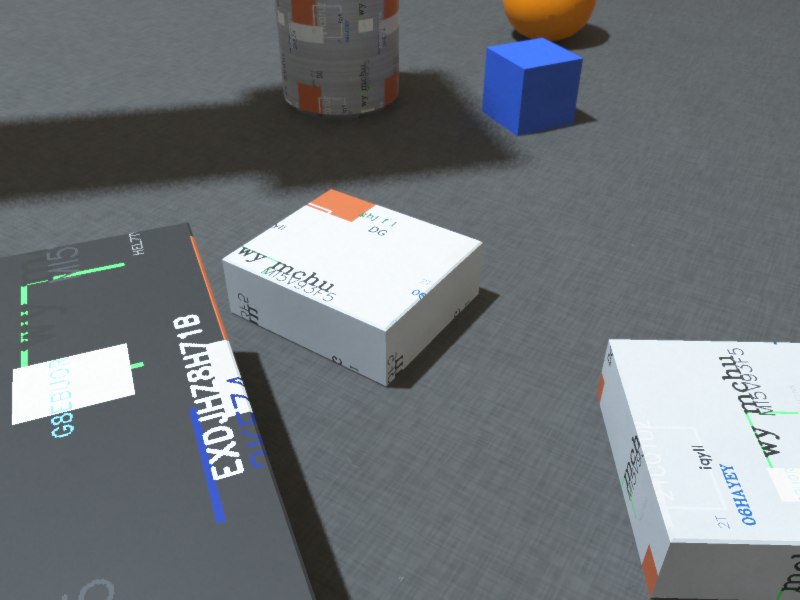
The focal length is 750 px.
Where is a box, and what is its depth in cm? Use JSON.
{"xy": [355, 282], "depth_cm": 29.9}
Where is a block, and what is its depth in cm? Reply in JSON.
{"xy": [531, 85], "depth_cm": 45.9}
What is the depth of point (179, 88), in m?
0.538
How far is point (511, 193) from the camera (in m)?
0.417
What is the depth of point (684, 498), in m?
0.216
